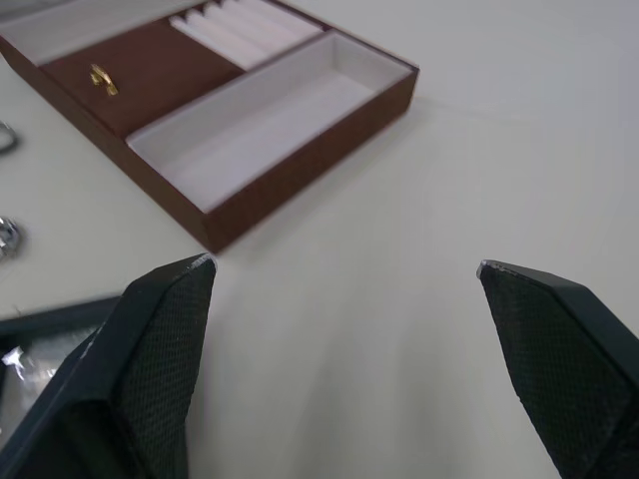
farther from camera (pixel (x=527, y=354) vs pixel (x=20, y=42))	pixel (x=20, y=42)
range to the tray at (x=216, y=115)	20.9 cm
pixel (x=311, y=22) camera depth	25.4 cm
range to pixel (x=387, y=357)	14.3 cm
foreground pick, pixel (x=293, y=37) vs pixel (x=335, y=320)	pixel (x=335, y=320)
3D distance between the tray at (x=216, y=115) and pixel (x=387, y=357)	15.2 cm
camera range to pixel (x=529, y=348)	8.0 cm
